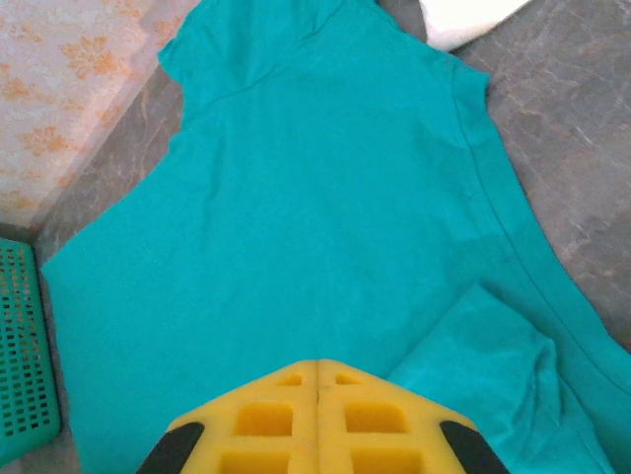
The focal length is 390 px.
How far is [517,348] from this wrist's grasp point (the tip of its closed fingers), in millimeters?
136

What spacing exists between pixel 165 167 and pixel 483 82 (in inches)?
11.42

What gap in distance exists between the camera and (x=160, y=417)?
367 mm

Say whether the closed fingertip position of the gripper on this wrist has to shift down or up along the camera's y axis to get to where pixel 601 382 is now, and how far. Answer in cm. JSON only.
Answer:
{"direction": "down", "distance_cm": 3.0}

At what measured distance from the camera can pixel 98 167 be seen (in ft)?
1.515

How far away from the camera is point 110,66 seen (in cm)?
41.5

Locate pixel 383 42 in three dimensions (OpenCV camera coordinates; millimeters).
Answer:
(38, -116, 232)

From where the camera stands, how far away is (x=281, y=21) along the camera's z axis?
284mm

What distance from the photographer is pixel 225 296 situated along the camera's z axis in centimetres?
31.4

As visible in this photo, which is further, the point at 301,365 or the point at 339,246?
the point at 339,246

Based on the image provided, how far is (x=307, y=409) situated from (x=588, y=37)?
0.673ft

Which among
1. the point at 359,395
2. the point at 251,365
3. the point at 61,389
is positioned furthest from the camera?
the point at 61,389

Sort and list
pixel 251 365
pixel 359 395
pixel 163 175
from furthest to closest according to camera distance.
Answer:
1. pixel 163 175
2. pixel 251 365
3. pixel 359 395

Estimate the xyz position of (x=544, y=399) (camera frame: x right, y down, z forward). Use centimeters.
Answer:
(10.5, 7.7, 17.9)

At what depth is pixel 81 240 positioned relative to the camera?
0.477 m

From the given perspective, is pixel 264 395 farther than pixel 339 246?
No

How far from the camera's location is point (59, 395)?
516 mm

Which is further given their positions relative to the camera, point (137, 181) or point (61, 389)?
point (61, 389)

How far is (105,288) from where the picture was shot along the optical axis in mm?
439

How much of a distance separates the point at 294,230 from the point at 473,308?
0.129m

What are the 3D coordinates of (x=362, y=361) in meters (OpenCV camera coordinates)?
(0.026, 0.079, 0.238)

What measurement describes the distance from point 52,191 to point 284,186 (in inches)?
17.91

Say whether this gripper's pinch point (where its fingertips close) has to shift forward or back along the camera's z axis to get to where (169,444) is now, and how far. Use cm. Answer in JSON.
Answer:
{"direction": "back", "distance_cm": 3.6}

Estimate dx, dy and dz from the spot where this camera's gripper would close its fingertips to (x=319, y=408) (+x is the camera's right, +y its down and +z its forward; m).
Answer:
(0.000, -0.005, -0.026)

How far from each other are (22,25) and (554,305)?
47.2 cm

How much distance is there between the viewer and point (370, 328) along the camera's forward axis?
235 millimetres

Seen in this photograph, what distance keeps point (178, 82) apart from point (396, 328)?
0.287 metres
